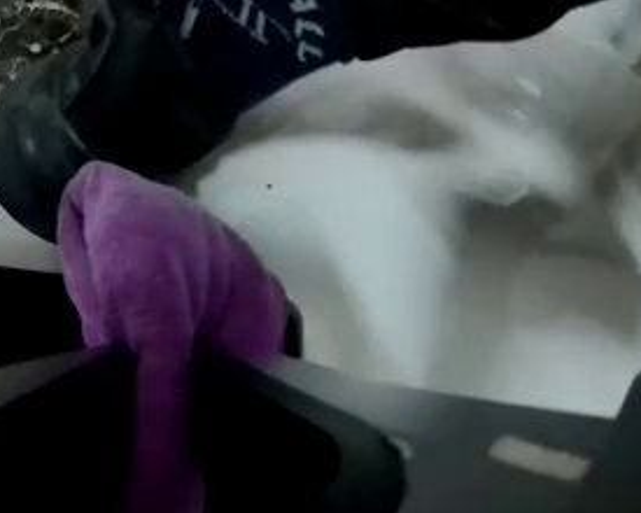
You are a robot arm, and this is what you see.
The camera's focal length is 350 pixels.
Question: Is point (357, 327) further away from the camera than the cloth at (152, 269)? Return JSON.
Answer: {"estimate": true}

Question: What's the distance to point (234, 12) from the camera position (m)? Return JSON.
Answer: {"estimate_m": 0.115}

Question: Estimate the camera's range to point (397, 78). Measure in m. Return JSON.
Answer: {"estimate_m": 0.304}

